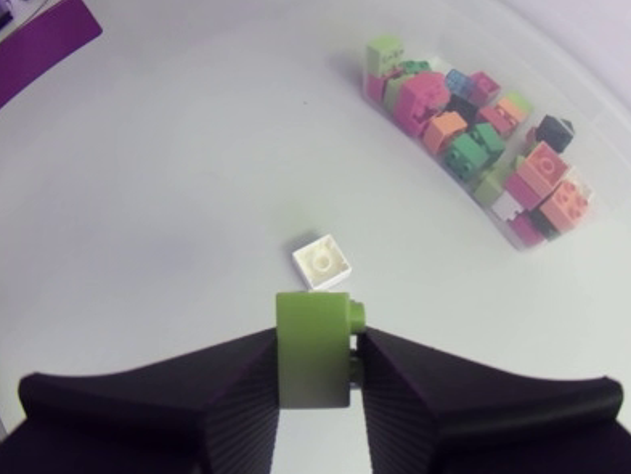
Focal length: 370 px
How far is it from pixel (177,32) over to the lime green brick at (315,336) (millimeters)? Reply in plain English.
Answer:
About 458 mm apart.
What's the depth of the lime green brick at (315,336) in this frame (millimeters)? Reply in plain English.
Answer:
That's 96 mm.
What distance separates pixel (101,371) from the camera (millimeters)? Reply in plain English.
Answer:
It's roughly 242 mm from the lens.
Tell me how far it is between pixel (260,458) and pixel (418,31). Report lengths in millimeters. Reply in plain English.
Answer:
It's about 270 mm.
If I'm looking through this camera, how far away is pixel (455,367) (millimeters)? Reply in plain English.
Answer:
61 mm.
What's the distance from my viewpoint to pixel (260,458) (millimeters)? Reply in plain English.
Answer:
Depth: 73 mm.
